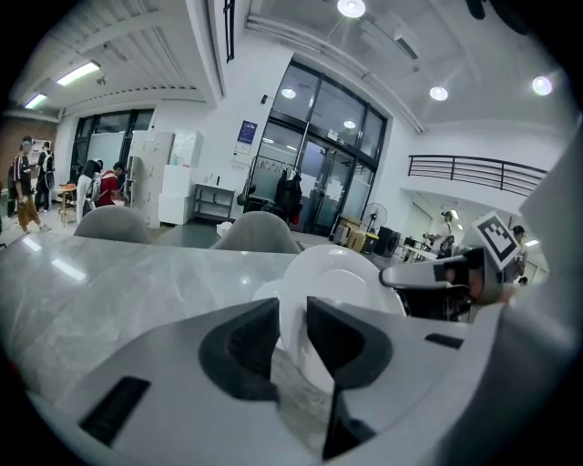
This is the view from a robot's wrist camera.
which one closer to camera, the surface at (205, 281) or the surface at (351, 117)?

The surface at (205, 281)

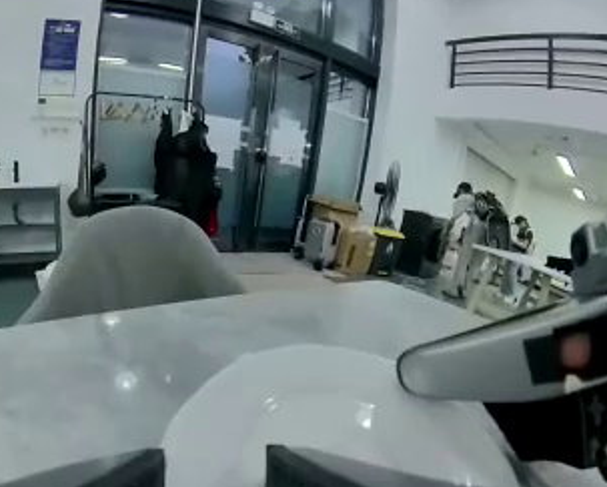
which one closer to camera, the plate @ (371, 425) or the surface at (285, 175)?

The plate @ (371, 425)

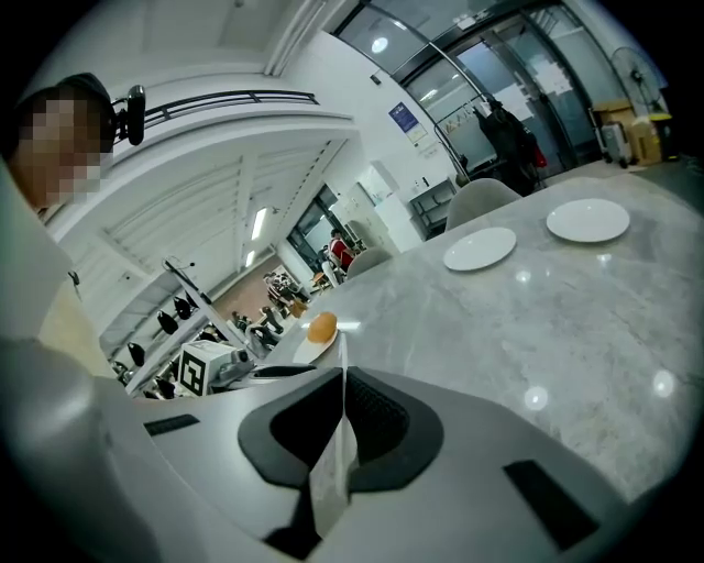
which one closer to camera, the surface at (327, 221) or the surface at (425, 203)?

The surface at (425, 203)

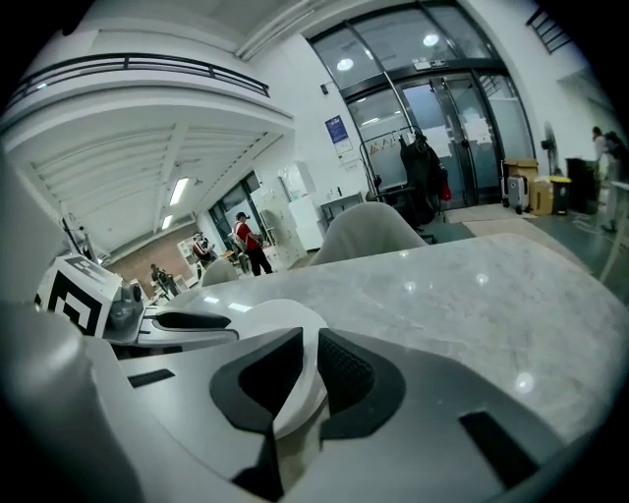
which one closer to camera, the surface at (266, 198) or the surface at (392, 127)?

The surface at (392, 127)

